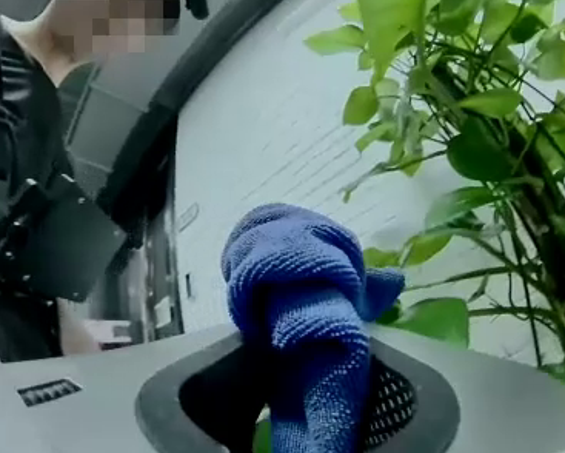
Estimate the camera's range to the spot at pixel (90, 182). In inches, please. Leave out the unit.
94.7
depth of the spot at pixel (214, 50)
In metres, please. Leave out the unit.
1.818
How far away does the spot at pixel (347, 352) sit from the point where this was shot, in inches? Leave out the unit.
2.7
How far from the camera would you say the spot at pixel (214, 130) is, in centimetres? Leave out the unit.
161.7
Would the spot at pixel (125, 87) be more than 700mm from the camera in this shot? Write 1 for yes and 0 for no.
1
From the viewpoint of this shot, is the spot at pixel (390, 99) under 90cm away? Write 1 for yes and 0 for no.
1
